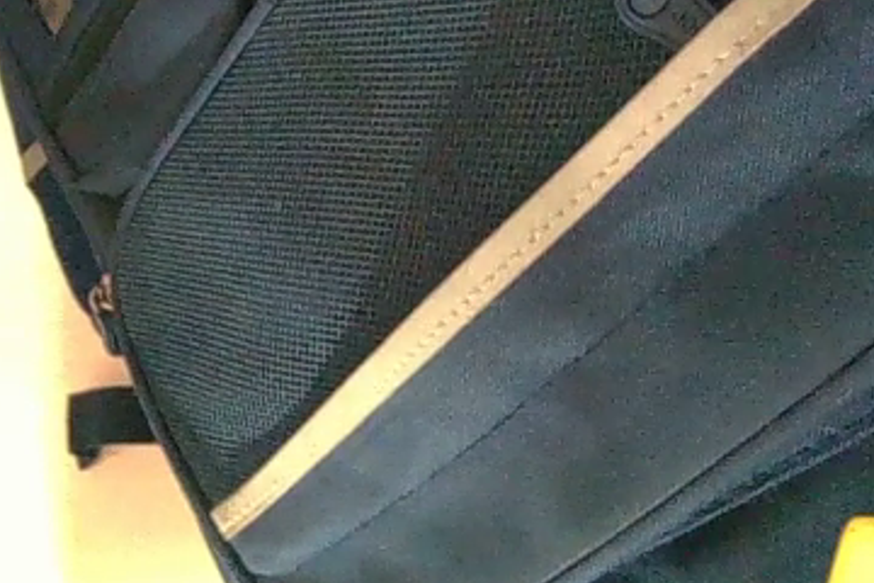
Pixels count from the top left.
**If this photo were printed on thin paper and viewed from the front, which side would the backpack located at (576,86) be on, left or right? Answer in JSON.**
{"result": "right"}

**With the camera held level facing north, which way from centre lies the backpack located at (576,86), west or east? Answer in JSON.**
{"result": "east"}

